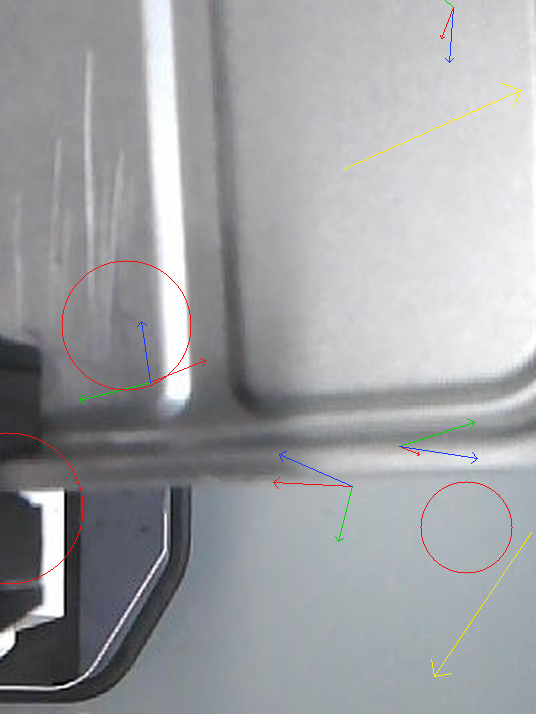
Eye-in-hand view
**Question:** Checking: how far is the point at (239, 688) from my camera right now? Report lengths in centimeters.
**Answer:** 88.0cm

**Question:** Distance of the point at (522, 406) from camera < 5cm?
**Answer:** no

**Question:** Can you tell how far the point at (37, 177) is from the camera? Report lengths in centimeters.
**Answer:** 13.0cm

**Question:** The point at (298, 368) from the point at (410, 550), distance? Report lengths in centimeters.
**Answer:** 84.3cm

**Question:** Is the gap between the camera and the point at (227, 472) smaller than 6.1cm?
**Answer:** no

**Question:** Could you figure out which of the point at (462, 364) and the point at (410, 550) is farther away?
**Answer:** the point at (410, 550)

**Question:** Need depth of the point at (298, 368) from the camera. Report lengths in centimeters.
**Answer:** 12.6cm

